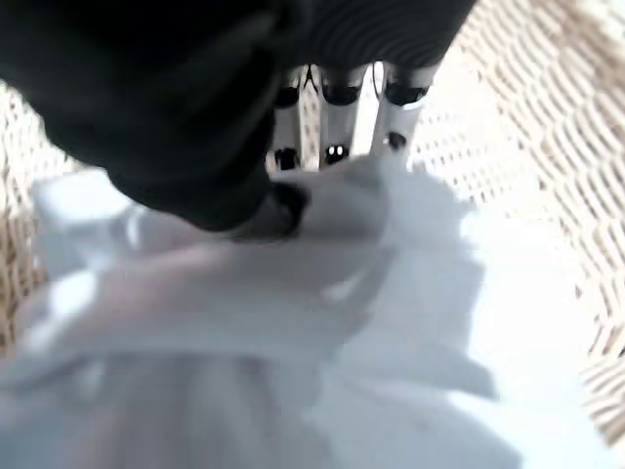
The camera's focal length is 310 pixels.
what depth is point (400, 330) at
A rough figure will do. 0.12 meters.
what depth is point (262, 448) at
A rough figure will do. 0.10 meters.
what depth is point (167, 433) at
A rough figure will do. 0.11 meters.
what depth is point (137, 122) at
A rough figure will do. 0.05 meters.
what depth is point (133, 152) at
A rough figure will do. 0.06 meters.
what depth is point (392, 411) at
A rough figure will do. 0.11 meters.
